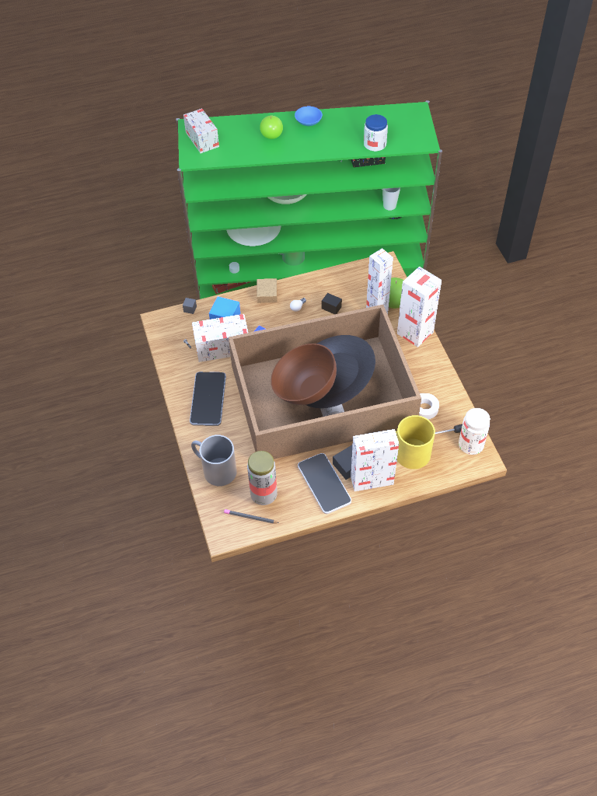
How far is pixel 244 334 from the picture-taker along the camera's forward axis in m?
2.358

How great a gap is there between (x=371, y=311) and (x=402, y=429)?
0.332m

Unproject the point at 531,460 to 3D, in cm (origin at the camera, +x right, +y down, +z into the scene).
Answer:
(80.4, 21.6, 329.7)

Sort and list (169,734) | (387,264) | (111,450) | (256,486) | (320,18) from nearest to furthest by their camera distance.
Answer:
(256,486), (387,264), (169,734), (111,450), (320,18)

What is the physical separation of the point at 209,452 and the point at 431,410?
553 millimetres

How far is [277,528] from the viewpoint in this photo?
7.167 feet

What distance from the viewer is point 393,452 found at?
6.971 feet

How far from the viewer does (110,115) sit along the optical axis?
14.419ft

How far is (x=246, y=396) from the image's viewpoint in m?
2.250

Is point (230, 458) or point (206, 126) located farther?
point (206, 126)

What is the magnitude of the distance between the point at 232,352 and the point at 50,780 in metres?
1.367

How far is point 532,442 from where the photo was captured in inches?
131.46

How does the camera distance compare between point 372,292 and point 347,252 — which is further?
point 347,252

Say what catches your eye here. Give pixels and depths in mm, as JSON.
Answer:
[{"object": "box", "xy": [374, 459], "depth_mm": 2134}, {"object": "block", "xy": [189, 305], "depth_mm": 2536}]

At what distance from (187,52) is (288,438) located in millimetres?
3055

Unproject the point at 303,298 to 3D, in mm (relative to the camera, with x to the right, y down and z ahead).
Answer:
(14, -265, 2553)

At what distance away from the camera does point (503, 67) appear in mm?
4553

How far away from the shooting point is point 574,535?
10.273ft
